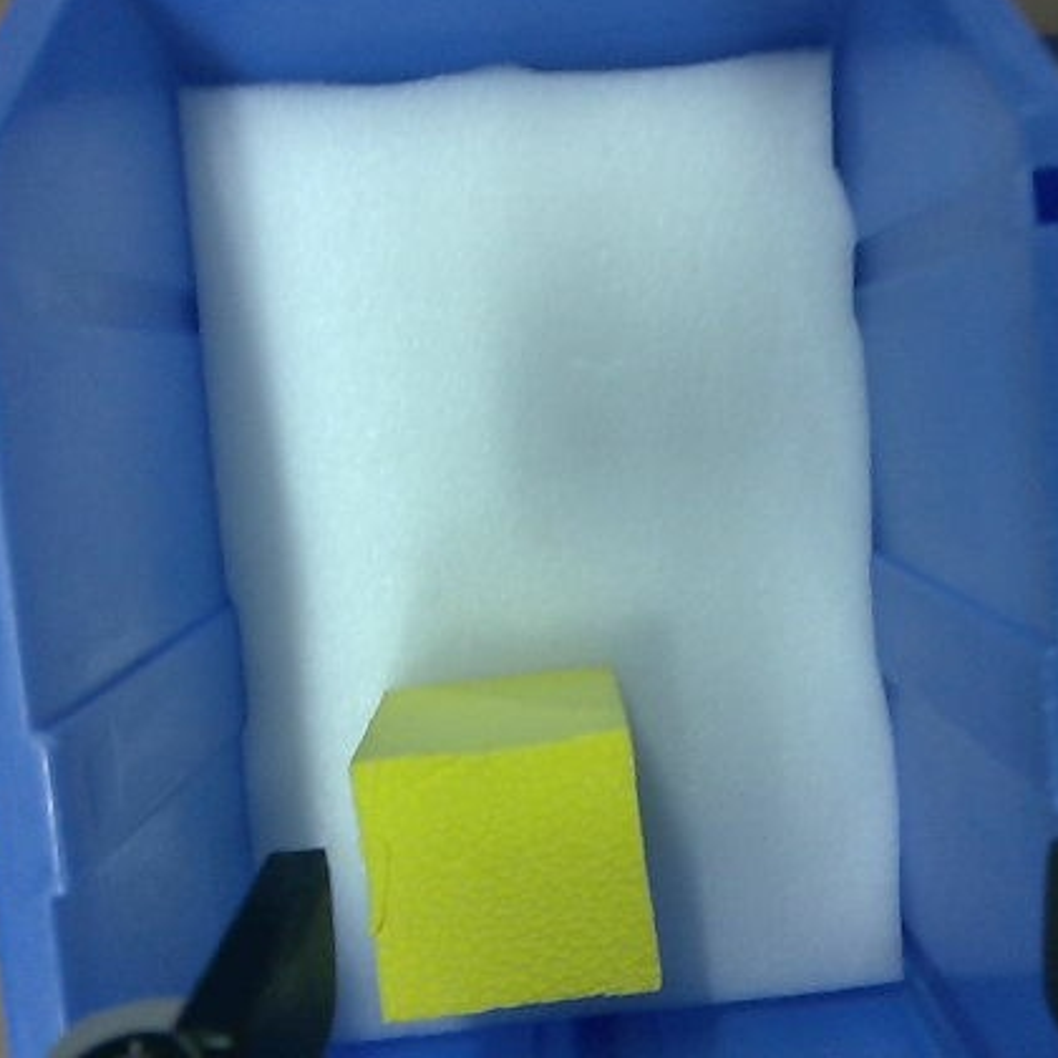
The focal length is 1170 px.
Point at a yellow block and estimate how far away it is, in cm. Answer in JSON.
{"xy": [507, 875], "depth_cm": 25.4}
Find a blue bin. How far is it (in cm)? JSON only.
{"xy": [66, 605], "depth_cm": 22.4}
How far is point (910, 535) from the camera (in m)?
0.279
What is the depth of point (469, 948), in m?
0.254
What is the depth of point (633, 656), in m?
0.310
